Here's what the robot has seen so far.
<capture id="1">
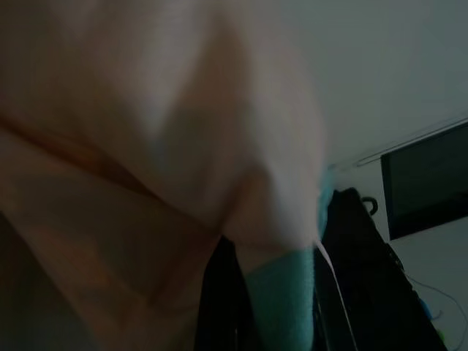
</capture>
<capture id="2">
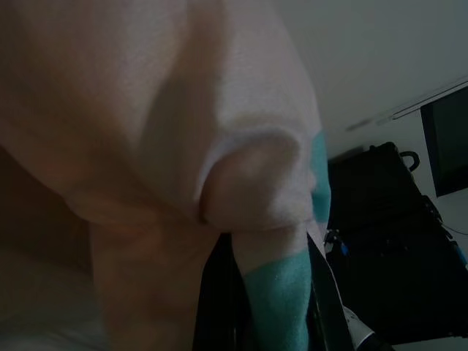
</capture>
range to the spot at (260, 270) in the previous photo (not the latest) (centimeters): 7
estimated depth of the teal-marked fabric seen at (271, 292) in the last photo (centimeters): 7
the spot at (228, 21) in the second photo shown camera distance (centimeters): 7
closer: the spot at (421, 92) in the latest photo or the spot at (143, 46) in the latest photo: spot at (143, 46) in the latest photo
